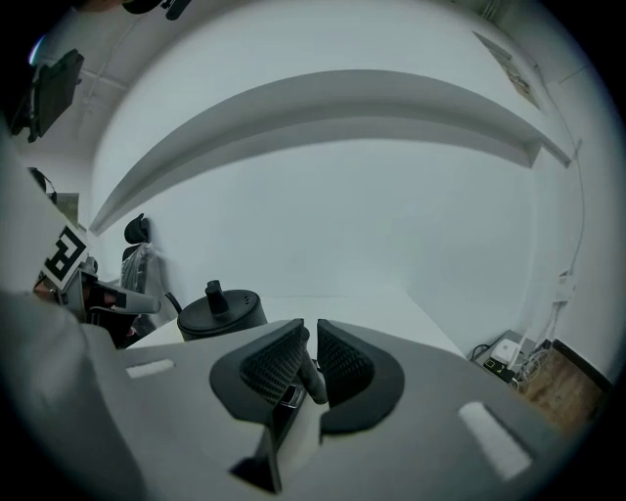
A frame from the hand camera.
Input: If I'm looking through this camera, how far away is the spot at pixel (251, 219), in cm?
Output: 53.5 cm
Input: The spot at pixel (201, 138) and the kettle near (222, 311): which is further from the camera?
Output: the spot at pixel (201, 138)
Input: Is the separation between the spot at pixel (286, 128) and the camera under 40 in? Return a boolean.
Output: true
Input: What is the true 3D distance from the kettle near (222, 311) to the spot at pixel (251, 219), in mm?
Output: 456 mm
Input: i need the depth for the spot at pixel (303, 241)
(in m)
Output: 0.516 m
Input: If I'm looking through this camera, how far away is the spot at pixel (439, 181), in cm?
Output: 40.7 cm
